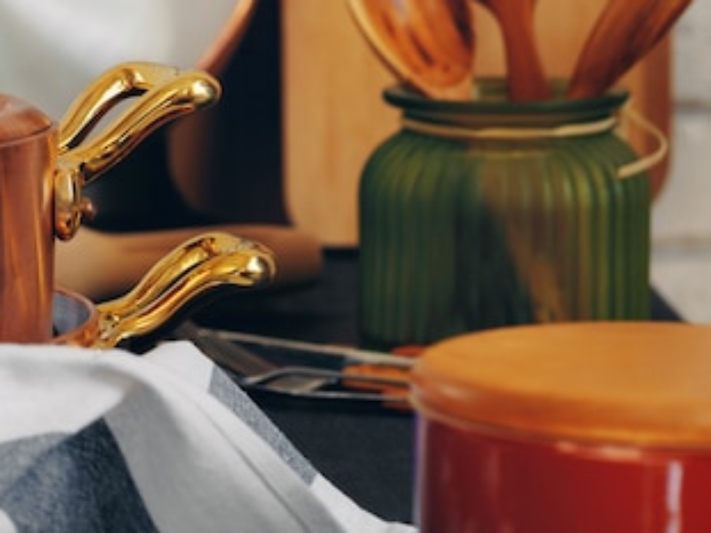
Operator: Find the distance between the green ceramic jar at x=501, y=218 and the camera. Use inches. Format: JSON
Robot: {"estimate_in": 50}
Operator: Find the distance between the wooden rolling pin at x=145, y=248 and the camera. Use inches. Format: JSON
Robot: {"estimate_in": 53}
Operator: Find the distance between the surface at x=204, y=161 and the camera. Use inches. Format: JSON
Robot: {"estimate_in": 64}
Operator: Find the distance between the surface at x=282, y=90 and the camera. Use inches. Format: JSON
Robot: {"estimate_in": 64}
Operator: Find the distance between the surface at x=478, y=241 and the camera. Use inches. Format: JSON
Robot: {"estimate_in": 50}
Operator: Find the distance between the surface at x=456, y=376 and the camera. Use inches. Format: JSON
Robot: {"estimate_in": 34}
